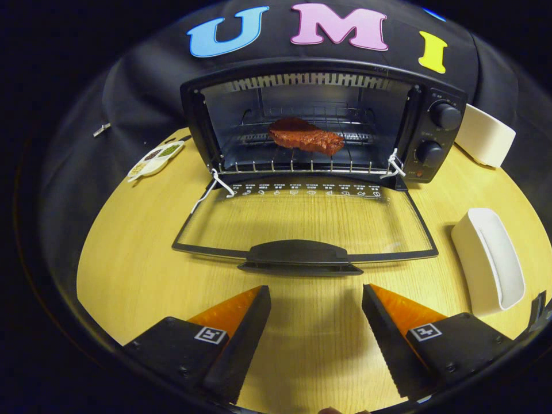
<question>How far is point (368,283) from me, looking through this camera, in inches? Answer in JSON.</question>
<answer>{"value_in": 6.0}</answer>
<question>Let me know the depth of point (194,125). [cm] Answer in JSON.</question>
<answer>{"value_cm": 19.3}</answer>
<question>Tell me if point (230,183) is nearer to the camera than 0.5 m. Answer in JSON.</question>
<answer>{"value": true}</answer>
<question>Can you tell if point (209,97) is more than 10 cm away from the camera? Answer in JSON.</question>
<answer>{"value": true}</answer>
